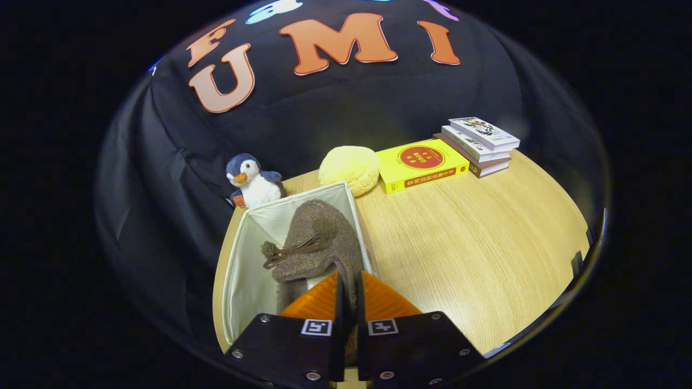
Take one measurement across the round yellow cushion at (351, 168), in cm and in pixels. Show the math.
Physical size ≈ 14.5 cm
Opposite edges: (323, 159), (378, 177)
Size in the image = √((378 - 323)² + (177 - 159)²) = 58 px
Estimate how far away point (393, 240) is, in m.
0.34
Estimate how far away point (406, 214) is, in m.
0.38
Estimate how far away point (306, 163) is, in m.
0.69
